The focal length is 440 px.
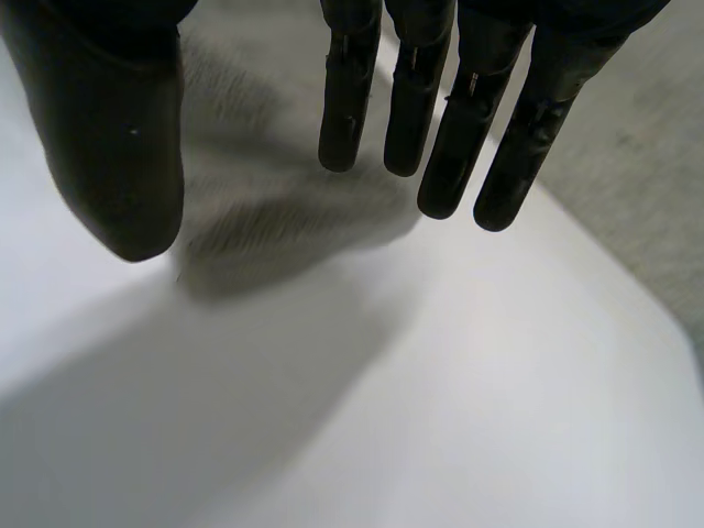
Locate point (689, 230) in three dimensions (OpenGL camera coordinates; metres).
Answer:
(0.420, 0.037, -0.528)

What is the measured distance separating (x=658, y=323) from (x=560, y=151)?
0.247 meters

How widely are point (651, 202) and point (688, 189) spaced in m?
0.038

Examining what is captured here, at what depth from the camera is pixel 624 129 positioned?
524mm

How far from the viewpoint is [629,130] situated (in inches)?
20.53

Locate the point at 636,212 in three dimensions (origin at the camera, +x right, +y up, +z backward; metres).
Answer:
(0.368, 0.061, -0.549)

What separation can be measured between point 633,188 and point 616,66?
14.9 cm

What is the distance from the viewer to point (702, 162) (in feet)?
1.633

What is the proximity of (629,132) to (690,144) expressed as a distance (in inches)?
2.49

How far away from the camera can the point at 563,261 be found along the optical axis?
48.8cm

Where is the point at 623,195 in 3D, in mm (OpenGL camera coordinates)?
(351, 83, -549)

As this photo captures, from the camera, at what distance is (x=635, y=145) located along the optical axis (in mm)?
524

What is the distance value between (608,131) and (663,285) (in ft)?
0.706

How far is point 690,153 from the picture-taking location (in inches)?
19.70

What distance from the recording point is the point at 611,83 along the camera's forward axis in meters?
0.513

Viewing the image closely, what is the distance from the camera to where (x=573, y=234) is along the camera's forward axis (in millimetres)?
544

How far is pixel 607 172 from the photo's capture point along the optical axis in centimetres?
54.8

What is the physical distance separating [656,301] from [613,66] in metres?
0.307
